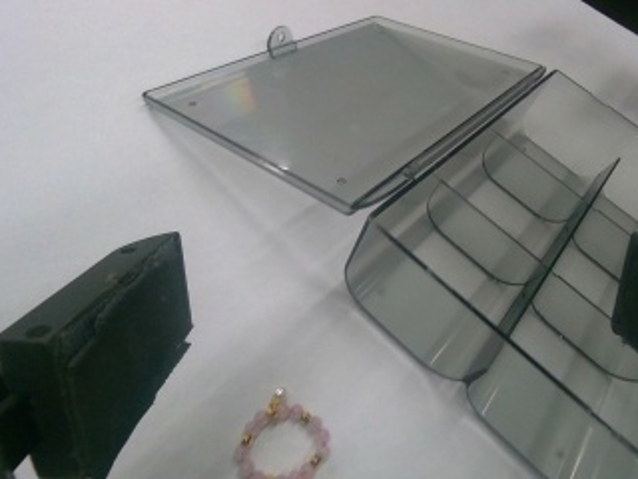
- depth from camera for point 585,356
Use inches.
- 7.2in
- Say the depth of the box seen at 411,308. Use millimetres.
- 151mm
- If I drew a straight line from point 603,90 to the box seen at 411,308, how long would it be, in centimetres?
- 31.8cm
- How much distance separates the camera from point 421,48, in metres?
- 0.306m
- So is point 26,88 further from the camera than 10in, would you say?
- No
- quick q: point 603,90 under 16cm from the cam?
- No
